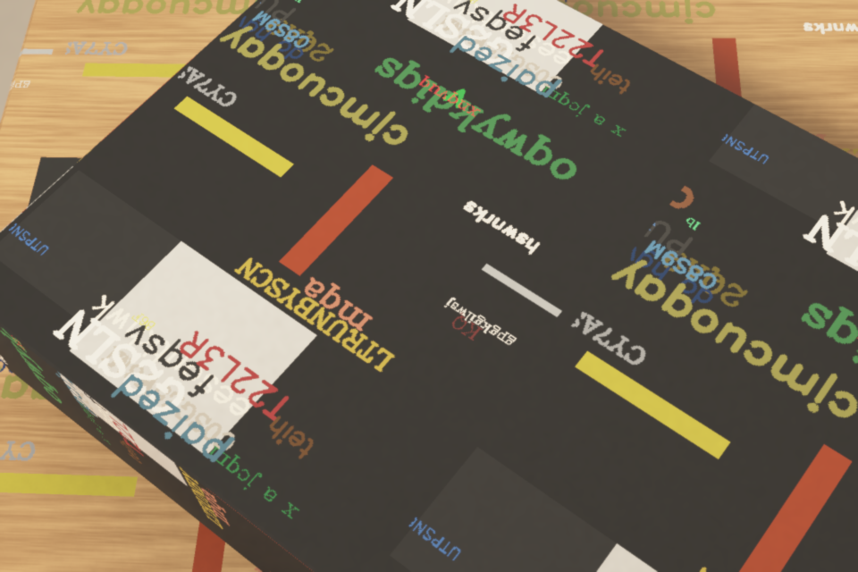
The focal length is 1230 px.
- Looking at this photo, what's the depth of the surface at (485, 570)? Use centimeters. Just the number.
= 30.5
- Check whether the distance from the camera to the surface at (88, 437) exceeds 20 cm.
= Yes.
- What's the camera depth reading for the surface at (41, 374)? Use centimeters. Just the number.
= 36.5
- Compute the depth of the surface at (120, 306) in camera coordinates. Use centimeters. Just the number.
= 34.9
- Range to the surface at (229, 239)? Use centimeters. Just the number.
= 35.9
- Between the surface at (229, 239) and the surface at (88, 437), what's the distance? Use centimeters. Just the number.
= 8.6
- Range to the surface at (36, 491)? Use centimeters. Just the number.
= 38.3
